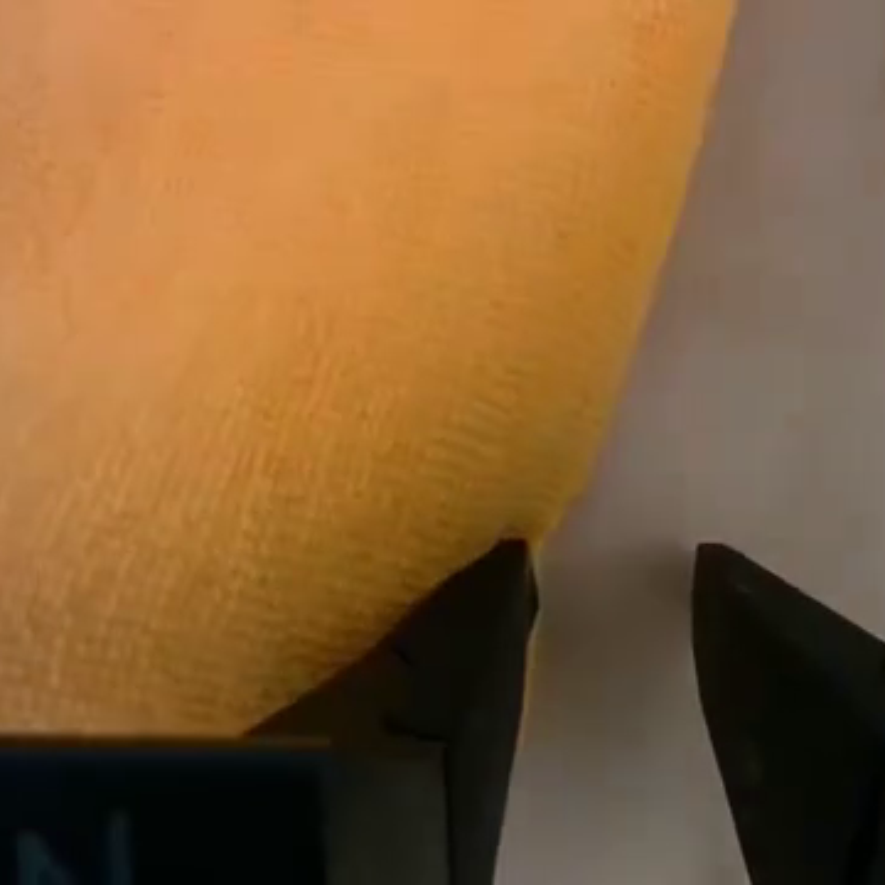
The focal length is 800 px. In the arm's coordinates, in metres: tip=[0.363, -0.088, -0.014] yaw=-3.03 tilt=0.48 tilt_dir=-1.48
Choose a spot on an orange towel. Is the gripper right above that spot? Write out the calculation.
Orange towel: pixel (202, 256)
Spot straight below the gripper: (608, 590)
Offset right in the image ≈ -0.054 m
Offset up in the image ≈ 0.044 m
Image right, in the arm's axes = (cos(yaw), sin(yaw)) = (cos(-3.03), sin(-3.03)) = (-0.994, -0.111)
Image up, in the arm's axes = (-sin(yaw), cos(yaw)) = (0.111, -0.994)
Move = offset right × image right + offset up × image up = -0.054 × (-0.994, -0.111) + 0.044 × (0.111, -0.994) = (0.059, -0.038) m
New position = tip + move = (0.363, -0.088) + (0.059, -0.038) = (0.422, -0.126) m
Length of the move = √(0.059² + (-0.038)²) = 0.070 m
Lined up (within 0.02 m)? 0.070 ≥ 0.02, so no
